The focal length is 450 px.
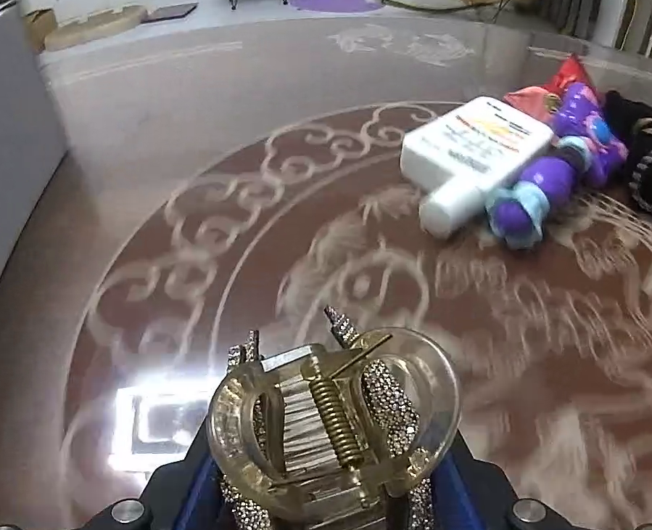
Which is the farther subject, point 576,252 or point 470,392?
point 576,252

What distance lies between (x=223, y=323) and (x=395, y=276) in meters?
0.07

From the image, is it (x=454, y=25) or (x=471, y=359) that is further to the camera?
(x=454, y=25)

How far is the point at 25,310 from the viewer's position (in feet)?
0.51

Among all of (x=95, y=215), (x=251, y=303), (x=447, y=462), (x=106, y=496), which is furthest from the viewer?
(x=95, y=215)

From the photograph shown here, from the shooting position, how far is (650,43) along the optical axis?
1.59m

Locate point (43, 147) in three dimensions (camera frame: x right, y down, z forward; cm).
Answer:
(-15.0, -6.7, 20.0)

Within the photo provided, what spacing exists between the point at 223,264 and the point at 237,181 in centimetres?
5.2

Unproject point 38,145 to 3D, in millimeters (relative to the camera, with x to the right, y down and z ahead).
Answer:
(-150, -67, 196)

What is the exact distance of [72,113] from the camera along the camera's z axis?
27.2 centimetres

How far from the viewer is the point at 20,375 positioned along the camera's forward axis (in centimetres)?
13.6

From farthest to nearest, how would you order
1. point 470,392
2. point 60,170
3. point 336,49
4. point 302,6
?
point 302,6 → point 336,49 → point 60,170 → point 470,392

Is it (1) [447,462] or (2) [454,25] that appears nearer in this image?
(1) [447,462]

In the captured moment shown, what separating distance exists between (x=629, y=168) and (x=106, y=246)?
0.26 meters

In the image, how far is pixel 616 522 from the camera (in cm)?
10.1

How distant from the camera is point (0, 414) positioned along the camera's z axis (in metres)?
0.12

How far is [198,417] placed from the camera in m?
0.13

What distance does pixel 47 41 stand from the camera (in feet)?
6.21

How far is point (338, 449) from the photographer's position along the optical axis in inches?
3.26

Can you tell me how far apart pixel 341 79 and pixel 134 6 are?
2527 mm

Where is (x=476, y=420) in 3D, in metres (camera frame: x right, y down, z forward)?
(0.047, 0.047, 0.128)

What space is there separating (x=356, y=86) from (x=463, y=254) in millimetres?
154

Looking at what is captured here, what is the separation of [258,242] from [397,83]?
0.17m
